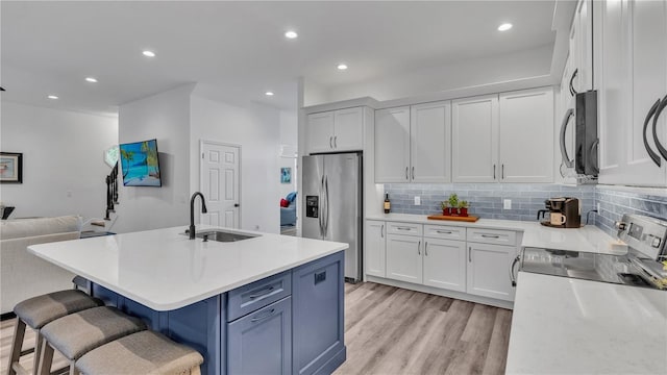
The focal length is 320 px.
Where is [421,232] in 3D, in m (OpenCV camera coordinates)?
(1.01, 0.52, 3.68)

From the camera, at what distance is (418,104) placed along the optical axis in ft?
12.9

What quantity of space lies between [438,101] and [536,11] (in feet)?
4.14

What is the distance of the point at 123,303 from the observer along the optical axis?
6.48 ft

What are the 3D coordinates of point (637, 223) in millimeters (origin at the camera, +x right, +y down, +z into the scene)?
(1482, 175, 1562)

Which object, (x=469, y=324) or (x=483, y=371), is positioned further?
(x=469, y=324)

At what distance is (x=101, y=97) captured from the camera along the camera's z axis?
18.4 ft

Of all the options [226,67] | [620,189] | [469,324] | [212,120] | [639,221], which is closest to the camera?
[620,189]

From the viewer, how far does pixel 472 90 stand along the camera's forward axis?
355cm

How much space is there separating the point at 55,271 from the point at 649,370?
14.0 feet

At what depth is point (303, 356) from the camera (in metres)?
1.95

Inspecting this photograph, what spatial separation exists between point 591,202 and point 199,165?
5.10 m

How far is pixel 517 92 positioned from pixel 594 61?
2409mm

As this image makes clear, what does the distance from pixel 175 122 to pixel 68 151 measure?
3.39 m

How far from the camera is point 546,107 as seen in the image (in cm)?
325

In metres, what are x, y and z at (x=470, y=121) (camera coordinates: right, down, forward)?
(1.56, -0.75, 3.65)

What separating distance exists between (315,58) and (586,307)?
3516 millimetres

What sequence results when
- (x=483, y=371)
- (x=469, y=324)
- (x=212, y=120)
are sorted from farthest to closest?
(x=212, y=120)
(x=469, y=324)
(x=483, y=371)

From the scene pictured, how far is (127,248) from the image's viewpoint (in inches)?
84.7

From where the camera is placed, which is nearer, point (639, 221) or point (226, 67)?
point (639, 221)

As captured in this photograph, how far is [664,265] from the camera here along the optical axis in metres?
1.20

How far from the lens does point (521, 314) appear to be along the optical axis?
104 cm

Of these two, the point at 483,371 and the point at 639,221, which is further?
the point at 483,371
